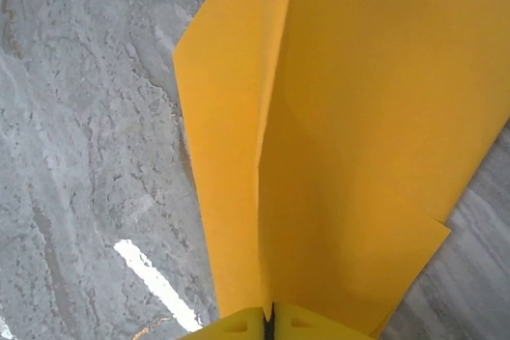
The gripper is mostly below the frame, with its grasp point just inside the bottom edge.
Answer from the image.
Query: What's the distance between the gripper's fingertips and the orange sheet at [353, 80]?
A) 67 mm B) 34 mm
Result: A
